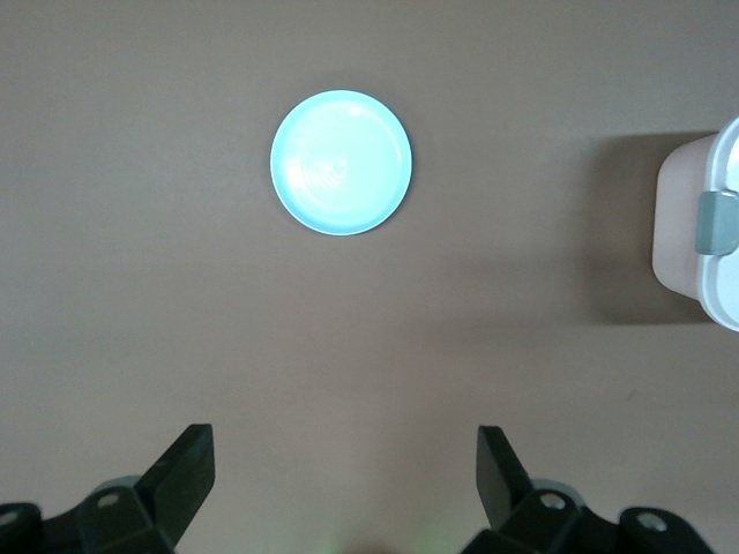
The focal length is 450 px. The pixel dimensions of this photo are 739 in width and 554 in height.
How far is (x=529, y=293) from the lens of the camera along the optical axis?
2.048ft

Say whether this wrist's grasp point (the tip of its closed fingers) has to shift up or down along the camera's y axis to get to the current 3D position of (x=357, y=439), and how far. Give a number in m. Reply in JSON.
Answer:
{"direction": "down", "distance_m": 0.173}

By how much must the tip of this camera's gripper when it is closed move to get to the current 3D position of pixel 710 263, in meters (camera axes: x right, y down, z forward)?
(0.361, -0.081, 0.296)

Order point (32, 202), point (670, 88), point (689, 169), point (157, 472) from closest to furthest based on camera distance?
1. point (157, 472)
2. point (689, 169)
3. point (670, 88)
4. point (32, 202)

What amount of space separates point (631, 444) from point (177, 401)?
678 millimetres

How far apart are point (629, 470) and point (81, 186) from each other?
89.4 cm

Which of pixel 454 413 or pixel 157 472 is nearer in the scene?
pixel 157 472

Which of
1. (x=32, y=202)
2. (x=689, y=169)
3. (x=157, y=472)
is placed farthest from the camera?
(x=32, y=202)

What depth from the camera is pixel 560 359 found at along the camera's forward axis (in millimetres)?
638

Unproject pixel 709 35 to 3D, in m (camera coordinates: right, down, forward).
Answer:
(0.426, -0.312, 0.564)

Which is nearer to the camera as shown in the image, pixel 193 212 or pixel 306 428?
pixel 193 212

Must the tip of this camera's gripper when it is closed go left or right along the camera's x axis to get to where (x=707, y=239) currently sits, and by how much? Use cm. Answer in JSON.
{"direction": "right", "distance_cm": 35.3}

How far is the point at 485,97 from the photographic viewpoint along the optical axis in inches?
22.98

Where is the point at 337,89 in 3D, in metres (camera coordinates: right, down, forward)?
(-0.047, -0.254, 0.587)

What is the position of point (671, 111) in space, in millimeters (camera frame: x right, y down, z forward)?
(390, -223, 579)

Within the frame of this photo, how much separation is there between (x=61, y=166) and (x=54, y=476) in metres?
0.47

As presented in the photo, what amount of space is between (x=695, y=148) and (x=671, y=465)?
45.9 cm

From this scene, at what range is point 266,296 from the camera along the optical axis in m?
0.64

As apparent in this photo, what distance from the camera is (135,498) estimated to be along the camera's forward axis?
0.11 metres

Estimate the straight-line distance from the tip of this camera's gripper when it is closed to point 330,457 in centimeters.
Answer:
55.1

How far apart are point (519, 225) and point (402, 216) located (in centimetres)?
15.9

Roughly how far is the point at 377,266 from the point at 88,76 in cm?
46.3

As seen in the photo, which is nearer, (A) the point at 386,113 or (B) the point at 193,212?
(A) the point at 386,113

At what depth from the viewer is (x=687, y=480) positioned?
663 millimetres

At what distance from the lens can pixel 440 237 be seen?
61.5cm

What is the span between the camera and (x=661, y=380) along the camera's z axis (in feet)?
2.10

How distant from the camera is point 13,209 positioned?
0.63 metres
